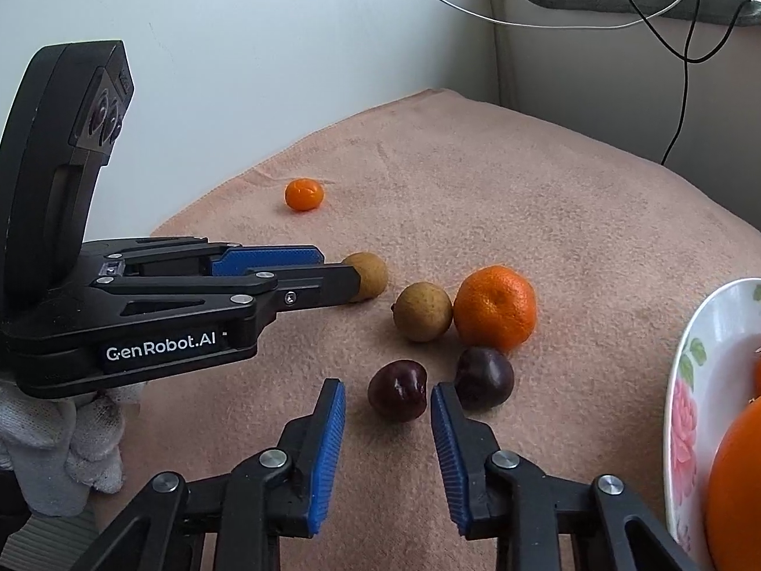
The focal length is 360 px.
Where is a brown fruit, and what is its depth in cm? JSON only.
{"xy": [421, 310], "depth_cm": 15.0}
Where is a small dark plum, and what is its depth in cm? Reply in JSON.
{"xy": [483, 383], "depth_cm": 12.7}
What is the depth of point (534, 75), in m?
0.38
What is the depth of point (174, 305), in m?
0.09
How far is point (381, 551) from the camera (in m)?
0.10
